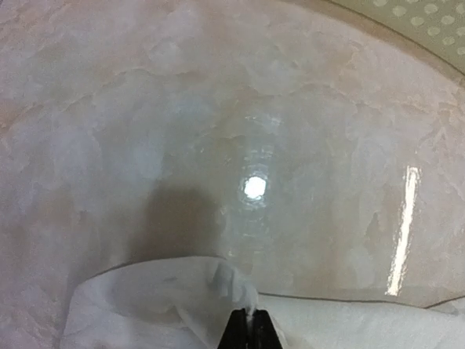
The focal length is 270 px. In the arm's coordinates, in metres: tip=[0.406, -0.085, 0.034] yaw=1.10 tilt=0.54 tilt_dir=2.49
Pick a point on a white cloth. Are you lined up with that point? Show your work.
White cloth: pixel (150, 318)
Going straight down, the gripper lands at: (243, 299)
Gap right in the picture ≈ -0.047 m
Gap up in the picture ≈ -0.013 m
Picture right, in the arm's axes = (cos(yaw), sin(yaw)) = (cos(1.10), sin(1.10)) = (0.454, 0.891)
Picture up, in the arm's axes = (-sin(yaw), cos(yaw)) = (-0.891, 0.454)
Move = gap right × picture right + gap up × picture up = -0.047 × (0.454, 0.891) + (-0.013) × (-0.891, 0.454) = (-0.010, -0.048) m
Target = tip + move = (0.406, -0.085) + (-0.010, -0.048) = (0.396, -0.133) m
Distance to move = √((-0.010)² + (-0.048)²) = 0.049 m
Lined up (within 0.02 m)? 0.049 ≥ 0.02, so no
